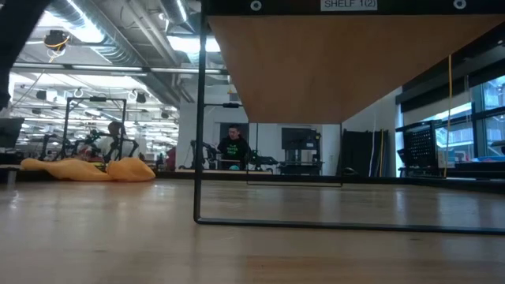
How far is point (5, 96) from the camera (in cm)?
41.4
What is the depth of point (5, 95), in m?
0.414
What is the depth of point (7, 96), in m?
0.421
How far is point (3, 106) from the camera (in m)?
0.416
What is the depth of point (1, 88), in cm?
39.2
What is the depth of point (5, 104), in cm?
42.2
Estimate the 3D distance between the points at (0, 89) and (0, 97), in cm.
1.8
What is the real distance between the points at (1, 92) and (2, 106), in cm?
2.8
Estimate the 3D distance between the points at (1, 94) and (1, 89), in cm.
1.0
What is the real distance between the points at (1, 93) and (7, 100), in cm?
3.3
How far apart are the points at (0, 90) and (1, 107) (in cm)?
3.5
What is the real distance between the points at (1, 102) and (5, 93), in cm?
1.6
